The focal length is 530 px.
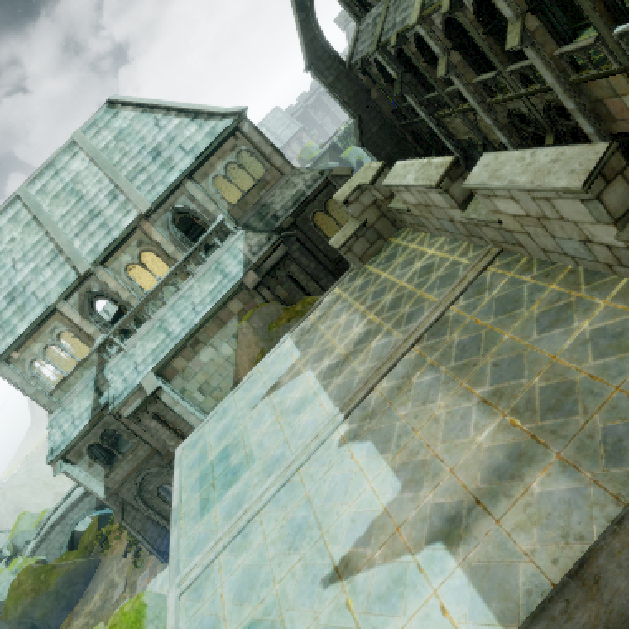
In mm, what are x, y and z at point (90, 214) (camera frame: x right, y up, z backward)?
(-12175, 5504, -27900)

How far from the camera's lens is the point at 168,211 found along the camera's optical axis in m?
27.5

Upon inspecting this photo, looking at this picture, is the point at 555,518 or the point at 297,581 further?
the point at 297,581

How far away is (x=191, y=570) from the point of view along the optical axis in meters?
10.1

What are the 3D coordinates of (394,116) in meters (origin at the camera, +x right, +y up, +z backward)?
(5.70, 14.26, -36.55)

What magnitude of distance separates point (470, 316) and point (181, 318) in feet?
64.0

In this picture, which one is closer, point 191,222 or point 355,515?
point 355,515

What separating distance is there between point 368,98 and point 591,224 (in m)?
32.4

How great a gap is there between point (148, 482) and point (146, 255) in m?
17.1

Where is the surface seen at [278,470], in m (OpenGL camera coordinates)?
(-0.67, -2.79, -10.12)

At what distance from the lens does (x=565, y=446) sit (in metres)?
6.09

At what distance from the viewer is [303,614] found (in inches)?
289

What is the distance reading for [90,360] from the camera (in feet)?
94.2

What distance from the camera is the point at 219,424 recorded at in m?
13.9

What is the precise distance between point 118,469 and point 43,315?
914 centimetres

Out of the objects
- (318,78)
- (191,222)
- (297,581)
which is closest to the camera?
(297,581)

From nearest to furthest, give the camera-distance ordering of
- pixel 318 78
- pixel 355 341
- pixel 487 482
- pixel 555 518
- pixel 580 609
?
pixel 580 609 < pixel 555 518 < pixel 487 482 < pixel 355 341 < pixel 318 78

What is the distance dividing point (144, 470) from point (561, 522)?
27661mm

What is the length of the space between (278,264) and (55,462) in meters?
15.5

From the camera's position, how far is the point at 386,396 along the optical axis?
9.26 metres

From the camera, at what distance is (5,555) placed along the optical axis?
59562 millimetres

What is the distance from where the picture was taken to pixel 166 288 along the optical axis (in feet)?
94.1

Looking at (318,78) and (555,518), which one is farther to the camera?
(318,78)
